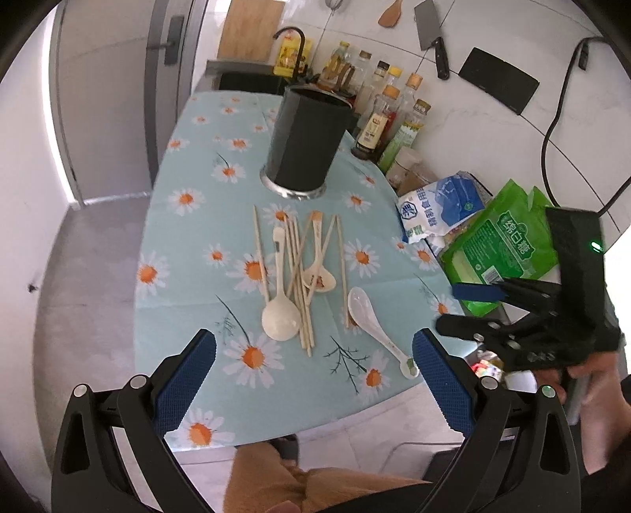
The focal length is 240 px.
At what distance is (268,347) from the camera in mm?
240

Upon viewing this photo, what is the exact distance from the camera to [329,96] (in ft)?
1.09

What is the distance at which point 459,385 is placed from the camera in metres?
0.07

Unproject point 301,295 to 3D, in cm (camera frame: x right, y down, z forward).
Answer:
(-1.9, 3.7, 28.5)

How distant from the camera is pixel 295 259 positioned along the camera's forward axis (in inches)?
12.27

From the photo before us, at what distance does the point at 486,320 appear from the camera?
148 millimetres

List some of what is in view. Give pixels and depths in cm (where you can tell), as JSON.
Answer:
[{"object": "cream spoon", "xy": [280, 315], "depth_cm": 25.1}, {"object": "white ceramic spoon", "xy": [368, 311], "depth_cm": 29.1}, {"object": "green bag", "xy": [504, 245], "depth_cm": 30.7}, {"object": "daisy-print tablecloth", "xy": [189, 245], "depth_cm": 27.7}, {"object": "cleaver", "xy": [432, 35]}, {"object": "small picture spoon", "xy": [319, 278]}]

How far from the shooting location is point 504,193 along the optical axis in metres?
0.30

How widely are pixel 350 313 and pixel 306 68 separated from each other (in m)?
1.17

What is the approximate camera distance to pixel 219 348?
22.1 cm

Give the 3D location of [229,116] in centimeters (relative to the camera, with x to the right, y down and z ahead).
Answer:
(-22.3, -37.6, 51.0)

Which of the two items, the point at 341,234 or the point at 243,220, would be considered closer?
the point at 243,220

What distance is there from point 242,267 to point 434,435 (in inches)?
57.80

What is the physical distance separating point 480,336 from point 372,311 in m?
0.16

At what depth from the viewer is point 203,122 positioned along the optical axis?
46.2 cm

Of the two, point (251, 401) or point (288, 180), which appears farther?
point (288, 180)

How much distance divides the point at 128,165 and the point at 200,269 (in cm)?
146.4
